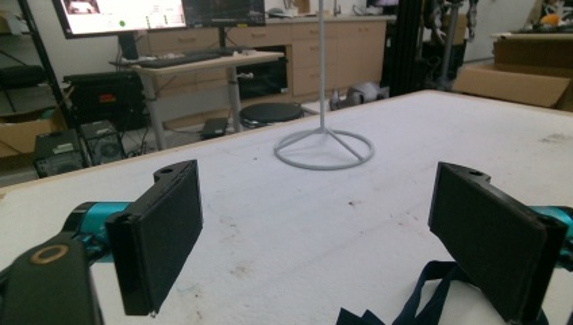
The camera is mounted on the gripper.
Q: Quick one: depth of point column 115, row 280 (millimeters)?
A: 210
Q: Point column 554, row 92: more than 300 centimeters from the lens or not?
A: no
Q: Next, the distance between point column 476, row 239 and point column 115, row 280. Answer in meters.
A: 0.228
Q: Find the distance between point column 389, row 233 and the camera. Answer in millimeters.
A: 246
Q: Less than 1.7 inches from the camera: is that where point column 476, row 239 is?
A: no
